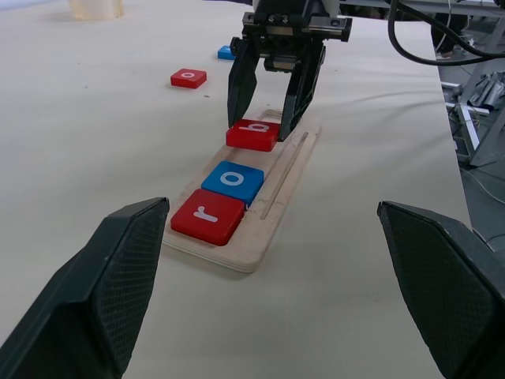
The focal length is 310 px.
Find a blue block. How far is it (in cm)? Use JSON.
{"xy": [235, 181], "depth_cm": 17.7}
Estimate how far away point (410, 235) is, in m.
0.083
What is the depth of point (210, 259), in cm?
14.5
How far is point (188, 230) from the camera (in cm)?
14.8
